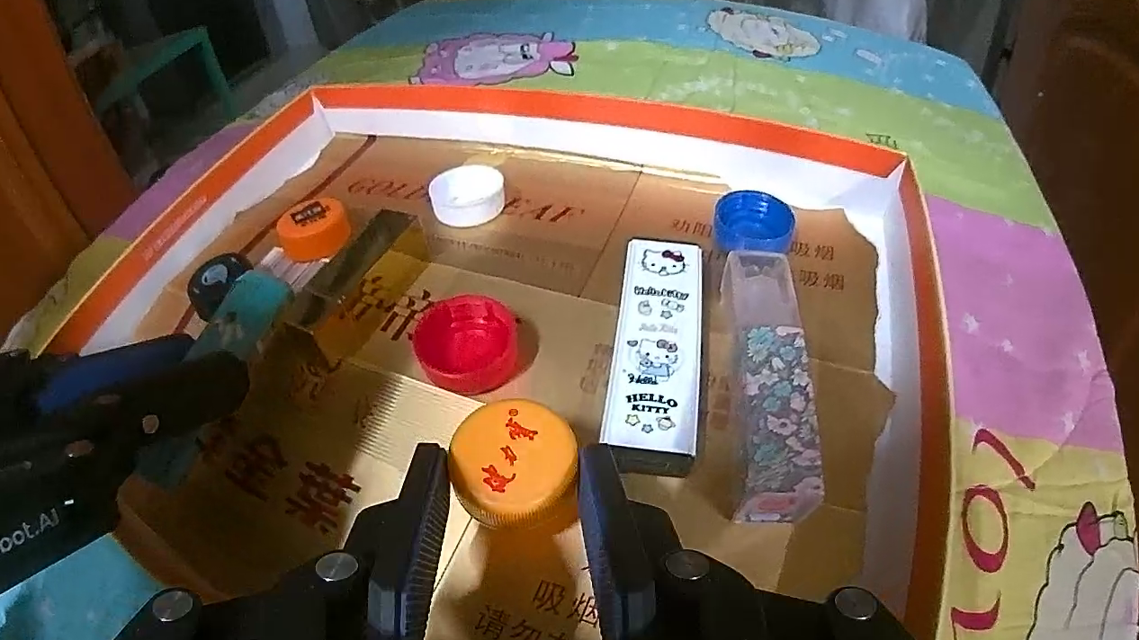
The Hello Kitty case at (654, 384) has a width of 25 millimeters.
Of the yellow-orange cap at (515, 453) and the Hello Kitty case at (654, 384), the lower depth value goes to the yellow-orange cap.
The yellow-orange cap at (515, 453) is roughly 29 millimeters across.
